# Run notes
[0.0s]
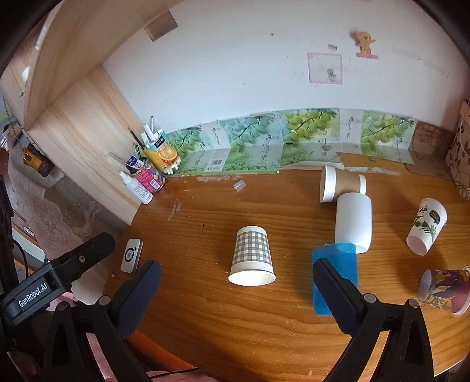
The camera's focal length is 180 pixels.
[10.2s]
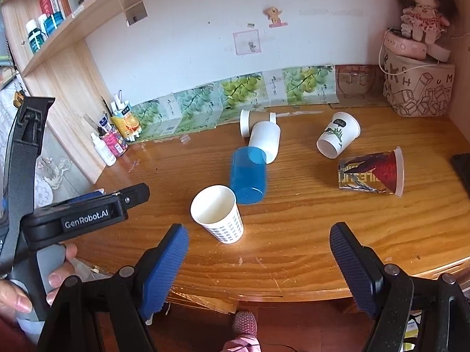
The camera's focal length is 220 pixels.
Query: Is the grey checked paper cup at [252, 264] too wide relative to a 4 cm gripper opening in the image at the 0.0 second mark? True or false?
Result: True
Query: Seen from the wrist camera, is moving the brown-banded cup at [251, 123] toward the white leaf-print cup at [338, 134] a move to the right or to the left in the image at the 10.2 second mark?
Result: Right
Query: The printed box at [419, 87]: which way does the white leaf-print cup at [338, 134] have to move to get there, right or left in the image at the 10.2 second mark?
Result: Right
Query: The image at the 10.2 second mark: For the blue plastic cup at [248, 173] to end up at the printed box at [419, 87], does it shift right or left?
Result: Right
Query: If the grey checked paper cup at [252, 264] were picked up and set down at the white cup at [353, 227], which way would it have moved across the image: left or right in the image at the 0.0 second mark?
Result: Right
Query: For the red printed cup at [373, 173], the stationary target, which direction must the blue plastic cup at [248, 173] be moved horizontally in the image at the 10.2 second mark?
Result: Right
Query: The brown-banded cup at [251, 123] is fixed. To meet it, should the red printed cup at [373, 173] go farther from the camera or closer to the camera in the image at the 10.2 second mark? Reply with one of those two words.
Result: Farther
